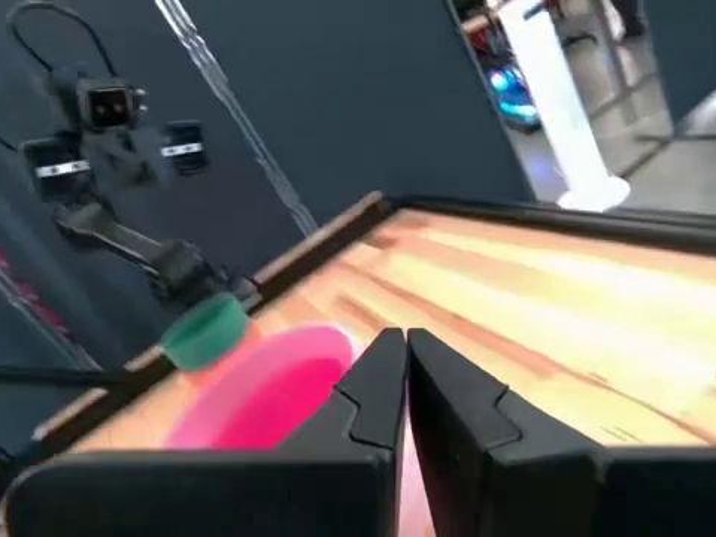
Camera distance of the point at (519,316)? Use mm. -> 423
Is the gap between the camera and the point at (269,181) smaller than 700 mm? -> No
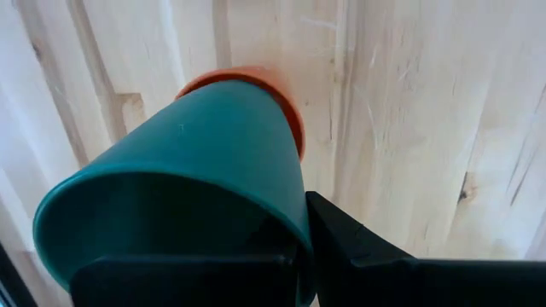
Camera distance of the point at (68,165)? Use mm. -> 300
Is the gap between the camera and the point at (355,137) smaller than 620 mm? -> Yes
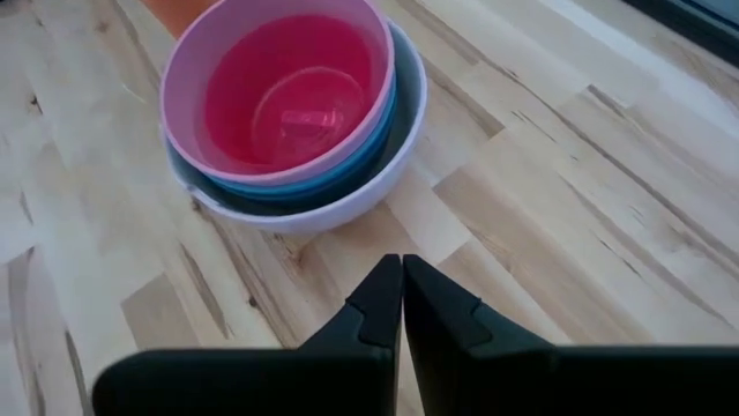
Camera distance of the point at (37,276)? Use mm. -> 328
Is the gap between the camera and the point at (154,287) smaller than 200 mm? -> No
